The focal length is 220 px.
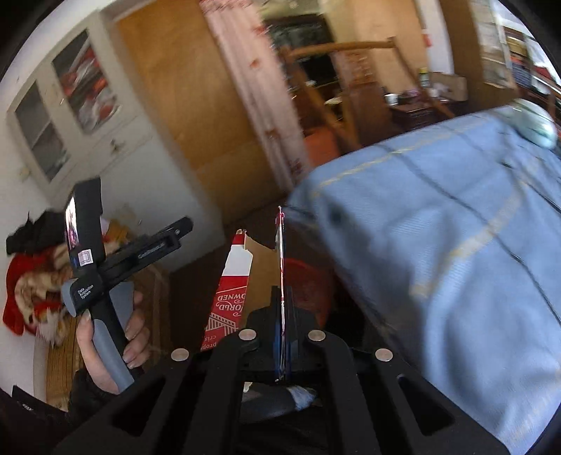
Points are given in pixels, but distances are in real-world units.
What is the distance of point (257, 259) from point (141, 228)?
129.0cm

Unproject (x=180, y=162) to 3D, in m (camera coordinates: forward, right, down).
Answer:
(1.143, -0.612, -0.459)

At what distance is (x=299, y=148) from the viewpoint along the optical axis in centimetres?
157.8

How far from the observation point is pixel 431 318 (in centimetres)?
11.6

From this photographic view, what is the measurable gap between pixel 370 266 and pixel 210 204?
1491 millimetres

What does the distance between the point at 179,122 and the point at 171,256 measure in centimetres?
91.8

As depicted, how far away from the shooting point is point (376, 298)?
0.162 meters

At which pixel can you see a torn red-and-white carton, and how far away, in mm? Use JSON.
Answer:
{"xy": [230, 298], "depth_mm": 115}

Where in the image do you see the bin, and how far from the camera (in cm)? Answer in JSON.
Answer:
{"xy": [309, 280], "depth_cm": 42.6}

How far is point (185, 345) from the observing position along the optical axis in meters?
0.957

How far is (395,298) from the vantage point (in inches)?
5.78

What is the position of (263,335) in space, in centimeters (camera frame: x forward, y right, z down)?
(8.1, -0.8, 3.9)

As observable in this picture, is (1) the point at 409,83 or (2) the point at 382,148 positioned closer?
(2) the point at 382,148

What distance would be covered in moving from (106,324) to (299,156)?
5.484 ft

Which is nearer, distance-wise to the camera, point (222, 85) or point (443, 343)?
point (443, 343)

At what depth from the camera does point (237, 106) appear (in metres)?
1.259

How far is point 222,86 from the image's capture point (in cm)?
113.1

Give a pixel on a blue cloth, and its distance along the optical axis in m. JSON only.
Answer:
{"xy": [438, 245], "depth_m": 0.145}

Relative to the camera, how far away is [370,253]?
0.566 ft

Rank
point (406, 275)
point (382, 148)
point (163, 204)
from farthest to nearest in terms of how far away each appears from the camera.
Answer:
point (163, 204) > point (382, 148) > point (406, 275)
